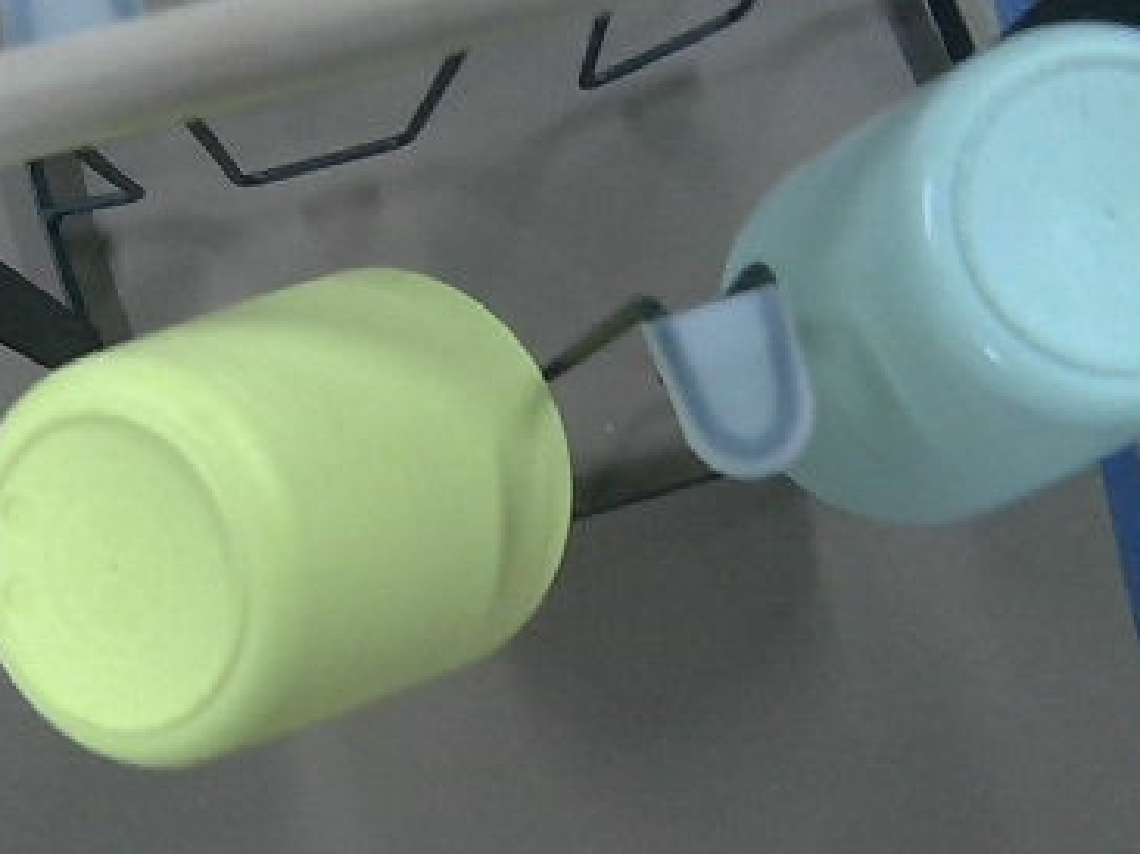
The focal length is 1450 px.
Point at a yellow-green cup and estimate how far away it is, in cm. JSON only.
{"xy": [263, 515], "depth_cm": 19.7}
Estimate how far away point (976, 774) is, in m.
0.362
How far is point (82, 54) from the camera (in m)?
0.188
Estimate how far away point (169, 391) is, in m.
0.199
